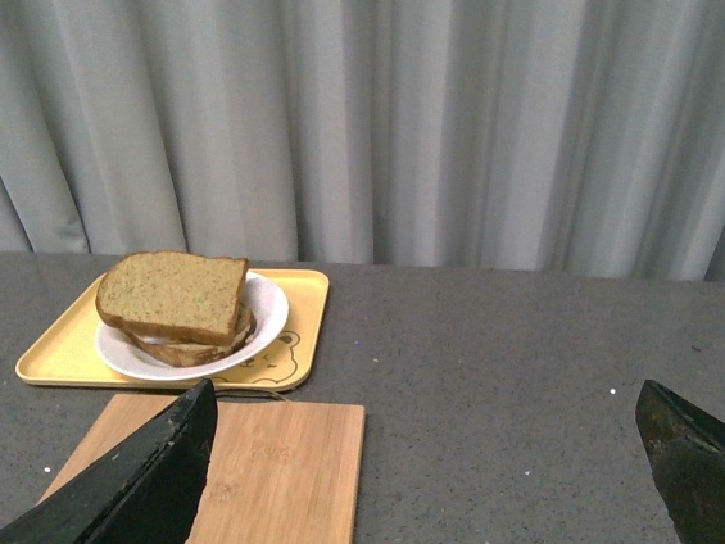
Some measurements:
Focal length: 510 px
[request] Tell me the distance between point <303, 385> and point <50, 199>. Measure in metres. Answer in a sentence.
[reply] The segment joining point <303, 385> and point <50, 199> has a length of 0.472 m.
[request] Along the viewing direction, how far away is point <236, 366> (metres)? Answer in a sentence.
[reply] Point <236, 366> is at a depth of 0.527 m.
[request] Distance, point <362, 485> to point <279, 17> (metres)? Answer in a sentence.
[reply] Taking depth into account, point <362, 485> and point <279, 17> are 0.514 m apart.
[request] What distance is point <362, 485> from the camera at (metres)? Answer in a sentence.
[reply] From where the picture was taken, point <362, 485> is about 0.403 m away.
[request] what is distance of point <50, 199> to the camera
Measure in metres. Answer in a sentence.
[reply] The camera is separated from point <50, 199> by 0.709 m.
[request] What's the spatial distance between point <236, 366> and point <312, 326> (metres)? Answer in a sentence.
[reply] The segment joining point <236, 366> and point <312, 326> has a length of 0.099 m.
[request] Relative to the camera, is point <182, 234> farther off than point <303, 385>?
[reply] Yes
